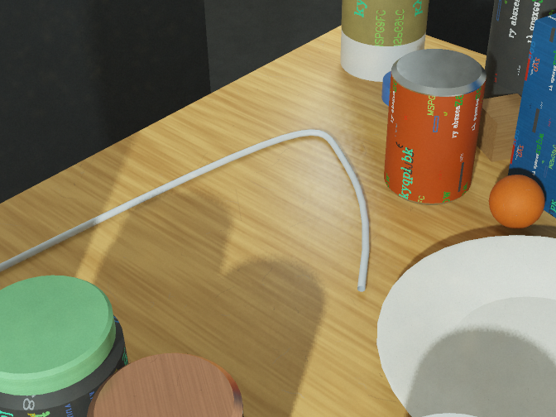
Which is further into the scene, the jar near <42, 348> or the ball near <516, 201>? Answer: The ball is farther.
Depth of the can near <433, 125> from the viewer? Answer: Looks like 655 millimeters.
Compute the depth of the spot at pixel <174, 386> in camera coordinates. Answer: 411 millimeters or so.
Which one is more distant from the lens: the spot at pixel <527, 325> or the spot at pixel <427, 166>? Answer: The spot at pixel <427, 166>, by depth.
